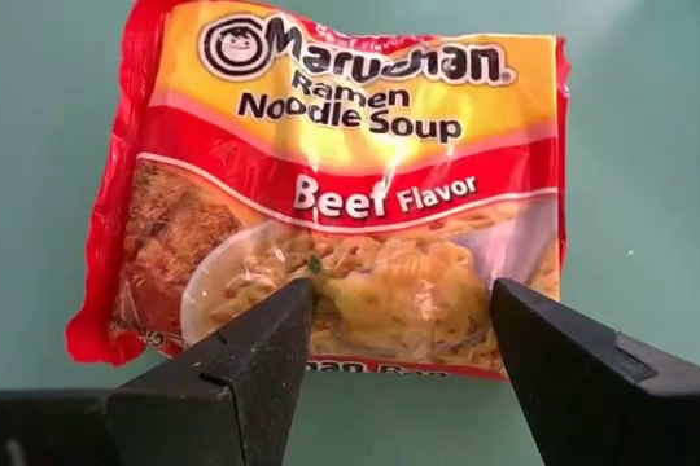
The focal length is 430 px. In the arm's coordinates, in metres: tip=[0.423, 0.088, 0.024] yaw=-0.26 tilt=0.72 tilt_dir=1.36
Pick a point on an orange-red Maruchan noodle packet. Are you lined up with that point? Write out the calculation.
Orange-red Maruchan noodle packet: pixel (332, 157)
Spot straight below the gripper: (412, 305)
Gap right in the picture ~ -0.021 m
Gap up in the picture ~ 0.040 m
Picture right, in the arm's axes = (cos(yaw), sin(yaw)) = (cos(-0.26), sin(-0.26)) = (0.966, -0.257)
Picture up, in the arm's axes = (-sin(yaw), cos(yaw)) = (0.257, 0.966)
Move = gap right * picture right + gap up * picture up = -0.021 * (0.966, -0.257) + 0.040 * (0.257, 0.966) = (-0.010, 0.044) m
Target = tip + move = (0.423, 0.088) + (-0.010, 0.044) = (0.413, 0.132) m
Distance to move = sqrt((-0.010)**2 + 0.044**2) = 0.045 m
Lined up (within 0.02 m)? 0.045 >= 0.02, so no
